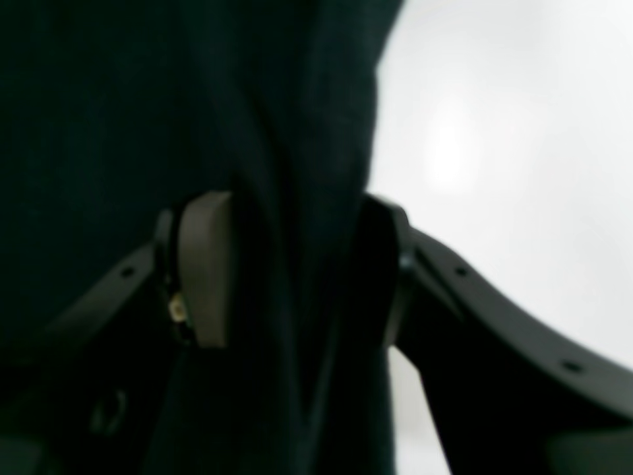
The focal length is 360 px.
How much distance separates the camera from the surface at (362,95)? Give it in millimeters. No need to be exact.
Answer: 108
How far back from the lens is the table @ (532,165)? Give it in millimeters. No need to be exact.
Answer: 113
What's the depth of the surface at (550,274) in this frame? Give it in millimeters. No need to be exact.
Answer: 109
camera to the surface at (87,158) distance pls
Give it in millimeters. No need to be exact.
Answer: 127
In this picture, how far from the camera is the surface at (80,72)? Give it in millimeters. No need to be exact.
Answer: 129
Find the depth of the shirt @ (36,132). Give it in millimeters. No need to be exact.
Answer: 129
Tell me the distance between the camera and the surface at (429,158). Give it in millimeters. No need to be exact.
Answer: 117
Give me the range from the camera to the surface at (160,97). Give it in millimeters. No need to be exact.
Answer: 126
